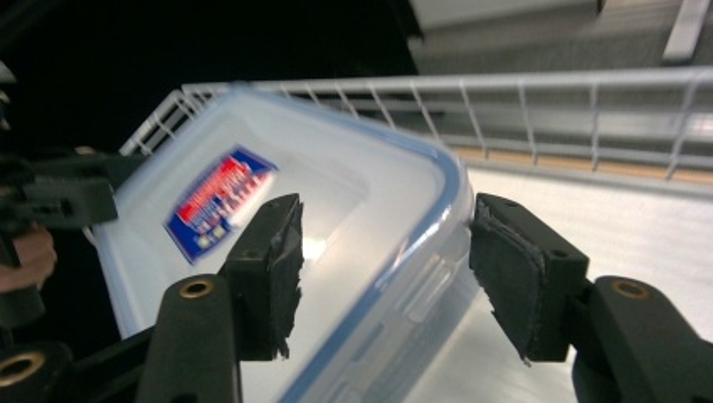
- How much distance lies between the surface at [579, 298] and the surface at [42, 192], point to point (inches)? Just the number.
= 9.4
- How much distance lies between the surface at [118, 101] and the surface at [84, 192], point to point (inches)? Just the number.
= 41.2
- How much distance lies between the surface at [121, 76] and the surface at [653, 57], point to point (inches)? Just the number.
= 67.4
- The surface at [118, 101] vs the surface at [653, 57], which is nearer the lens?
= surface at [118, 101]
